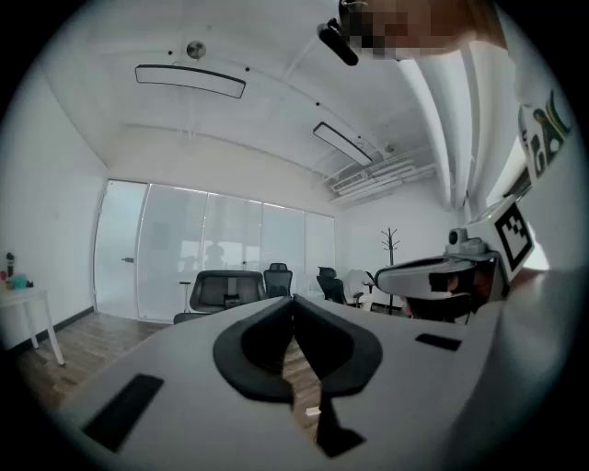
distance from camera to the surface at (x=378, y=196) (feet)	10.4
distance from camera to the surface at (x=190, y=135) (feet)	6.2
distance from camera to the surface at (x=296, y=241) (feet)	10.4
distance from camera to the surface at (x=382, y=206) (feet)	10.1
